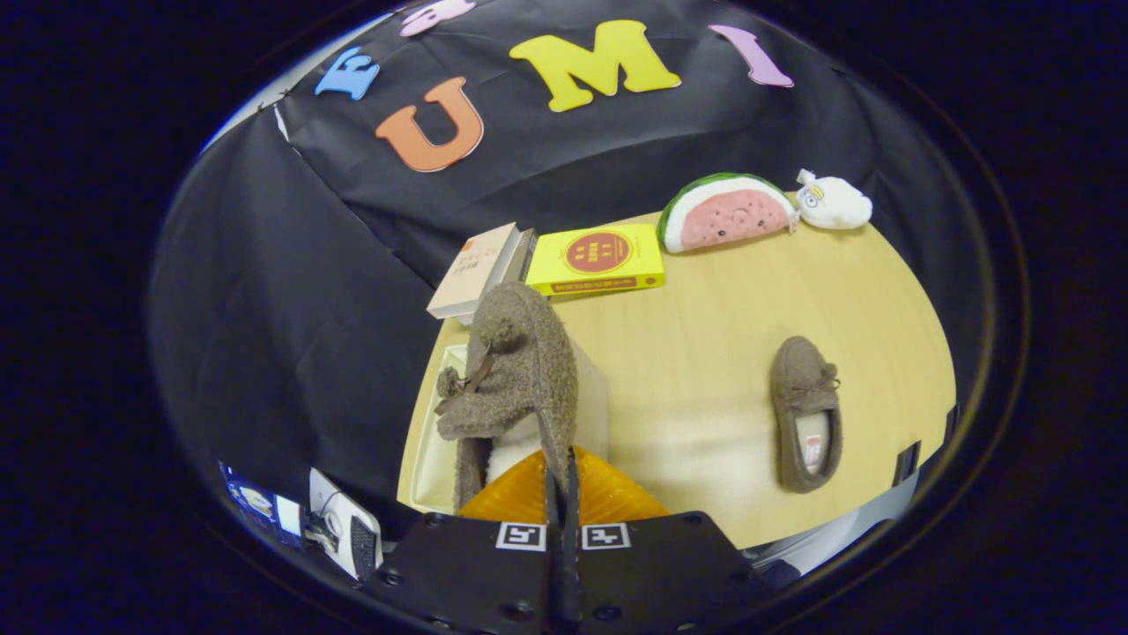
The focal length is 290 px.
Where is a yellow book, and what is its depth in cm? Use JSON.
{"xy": [601, 258], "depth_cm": 54.2}
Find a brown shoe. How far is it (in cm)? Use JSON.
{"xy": [805, 382], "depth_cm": 24.0}
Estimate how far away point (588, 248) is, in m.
0.572
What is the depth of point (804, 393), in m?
0.234
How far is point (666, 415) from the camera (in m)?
0.353
